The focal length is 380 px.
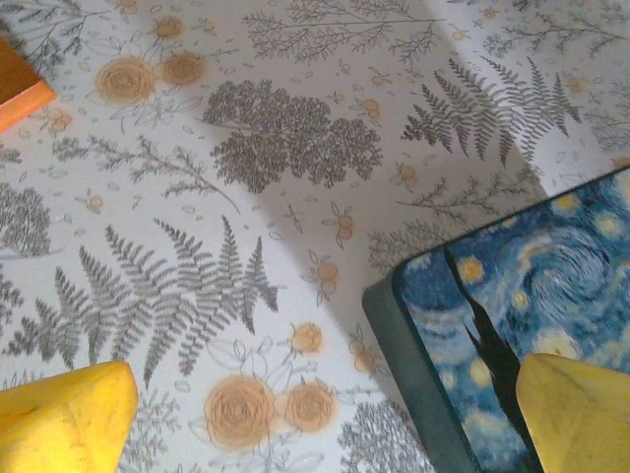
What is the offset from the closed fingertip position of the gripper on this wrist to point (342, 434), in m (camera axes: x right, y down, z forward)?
(0.012, 0.083, 0.134)

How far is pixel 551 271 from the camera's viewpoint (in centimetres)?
19.0

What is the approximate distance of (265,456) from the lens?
219mm

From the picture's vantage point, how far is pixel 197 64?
285mm

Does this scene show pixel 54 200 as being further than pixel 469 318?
Yes

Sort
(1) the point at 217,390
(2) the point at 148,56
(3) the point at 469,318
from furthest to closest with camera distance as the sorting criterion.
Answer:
(2) the point at 148,56 > (1) the point at 217,390 > (3) the point at 469,318

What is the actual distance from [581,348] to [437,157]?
6.28 inches

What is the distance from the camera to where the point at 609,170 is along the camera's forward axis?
303 mm

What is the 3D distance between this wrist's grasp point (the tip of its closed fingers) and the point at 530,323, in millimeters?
132

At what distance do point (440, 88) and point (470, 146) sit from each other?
0.054 meters

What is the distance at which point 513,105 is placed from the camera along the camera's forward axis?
1.017 feet

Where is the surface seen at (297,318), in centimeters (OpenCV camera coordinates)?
(-1.3, 5.2, 24.3)

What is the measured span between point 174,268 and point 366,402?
0.478 feet

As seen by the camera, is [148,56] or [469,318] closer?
[469,318]

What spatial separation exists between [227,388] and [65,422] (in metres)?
0.165

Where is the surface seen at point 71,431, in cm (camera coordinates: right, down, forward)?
(-4.7, 3.7, 7.3)

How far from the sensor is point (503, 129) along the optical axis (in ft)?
0.991

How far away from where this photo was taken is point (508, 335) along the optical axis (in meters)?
0.178

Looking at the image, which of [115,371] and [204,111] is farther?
[204,111]

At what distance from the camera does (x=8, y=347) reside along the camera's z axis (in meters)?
0.219

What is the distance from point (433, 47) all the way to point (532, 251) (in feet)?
0.679

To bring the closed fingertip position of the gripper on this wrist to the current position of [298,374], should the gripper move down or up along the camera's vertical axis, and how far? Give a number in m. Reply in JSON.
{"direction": "down", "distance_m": 0.050}

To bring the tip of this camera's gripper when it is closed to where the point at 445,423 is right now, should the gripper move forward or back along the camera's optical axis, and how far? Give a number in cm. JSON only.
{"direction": "forward", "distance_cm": 8.0}

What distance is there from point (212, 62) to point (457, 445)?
29.0cm

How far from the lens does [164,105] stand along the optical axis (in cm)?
27.3

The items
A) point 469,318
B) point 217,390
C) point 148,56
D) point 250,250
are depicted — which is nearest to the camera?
point 469,318

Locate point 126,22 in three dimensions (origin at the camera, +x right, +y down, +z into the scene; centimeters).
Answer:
(-14.6, -16.3, 28.8)
